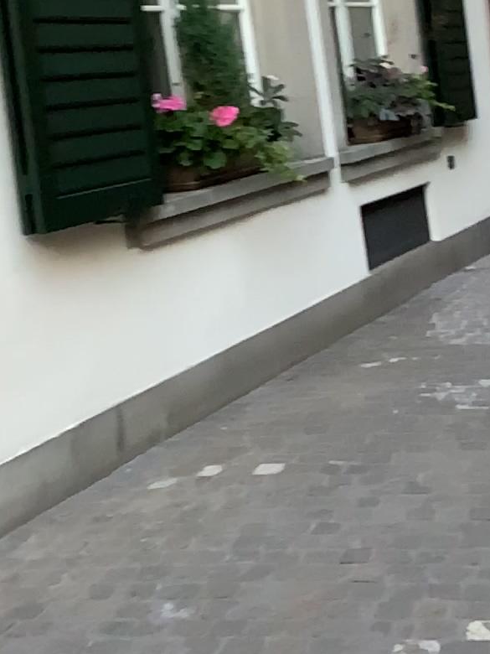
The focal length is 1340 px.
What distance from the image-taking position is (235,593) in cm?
350

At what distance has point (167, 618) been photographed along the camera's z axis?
3399mm

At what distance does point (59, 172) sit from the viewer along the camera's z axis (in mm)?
4519

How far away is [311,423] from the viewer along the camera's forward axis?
4898 millimetres

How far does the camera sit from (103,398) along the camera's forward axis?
481cm

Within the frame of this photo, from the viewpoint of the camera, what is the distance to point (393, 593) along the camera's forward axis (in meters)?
3.39

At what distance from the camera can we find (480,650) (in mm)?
3037
